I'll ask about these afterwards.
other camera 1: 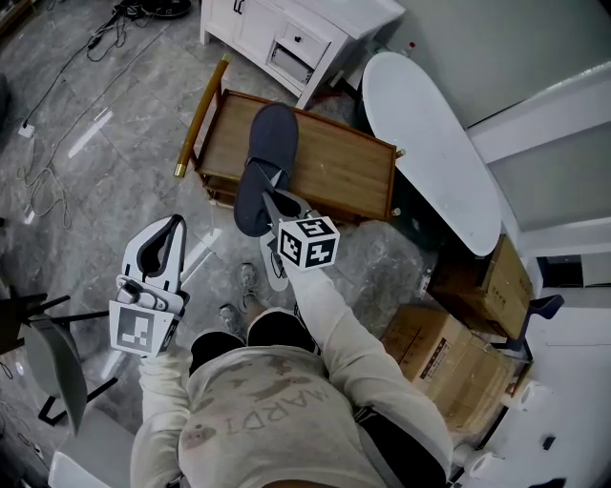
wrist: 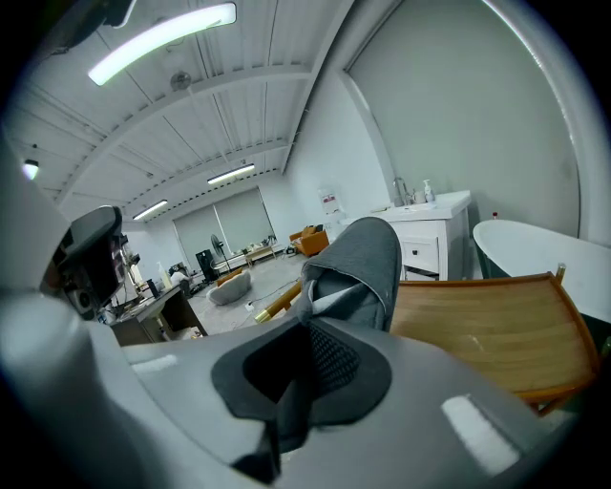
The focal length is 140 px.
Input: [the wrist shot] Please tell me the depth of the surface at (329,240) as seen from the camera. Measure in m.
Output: 2.64 meters.
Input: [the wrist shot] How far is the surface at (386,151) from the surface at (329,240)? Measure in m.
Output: 1.70 meters.
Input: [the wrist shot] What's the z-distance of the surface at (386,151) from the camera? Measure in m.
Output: 1.30 meters.
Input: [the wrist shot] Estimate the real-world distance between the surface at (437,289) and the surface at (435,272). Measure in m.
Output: 0.64 meters.
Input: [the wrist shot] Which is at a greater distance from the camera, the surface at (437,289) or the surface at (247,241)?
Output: The surface at (247,241).
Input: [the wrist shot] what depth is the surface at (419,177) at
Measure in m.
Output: 1.10 meters.
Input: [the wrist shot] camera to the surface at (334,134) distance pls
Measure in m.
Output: 1.74 meters.
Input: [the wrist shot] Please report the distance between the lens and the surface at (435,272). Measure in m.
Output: 0.74 meters.
